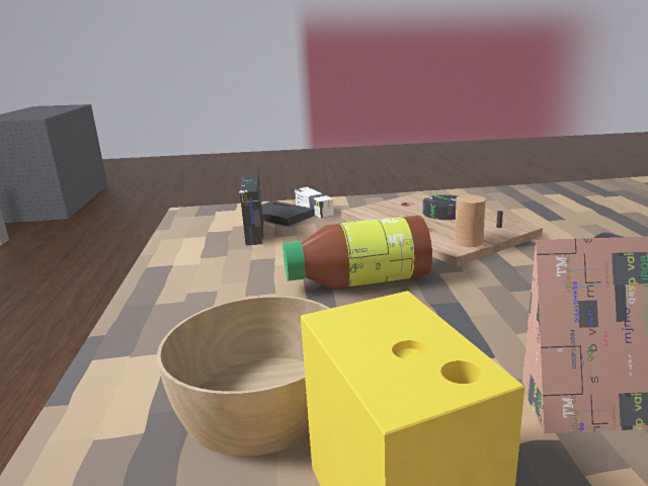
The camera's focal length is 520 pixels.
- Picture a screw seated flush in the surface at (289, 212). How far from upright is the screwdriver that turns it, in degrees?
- 1 deg.
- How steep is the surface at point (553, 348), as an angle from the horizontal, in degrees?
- 67 deg.
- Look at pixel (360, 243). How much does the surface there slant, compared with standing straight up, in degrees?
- 39 deg.
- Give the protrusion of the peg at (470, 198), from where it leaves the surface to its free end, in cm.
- 4.2 cm.
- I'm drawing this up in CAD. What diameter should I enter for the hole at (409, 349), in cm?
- 1.3 cm.
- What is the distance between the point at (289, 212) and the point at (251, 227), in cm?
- 8.3 cm.
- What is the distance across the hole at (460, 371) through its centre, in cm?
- 1.3 cm.
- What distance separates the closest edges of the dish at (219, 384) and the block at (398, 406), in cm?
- 1.0 cm.
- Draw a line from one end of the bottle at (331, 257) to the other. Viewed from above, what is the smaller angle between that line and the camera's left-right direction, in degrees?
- 11 deg.
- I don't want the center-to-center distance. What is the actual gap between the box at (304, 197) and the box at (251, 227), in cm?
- 5.8 cm.
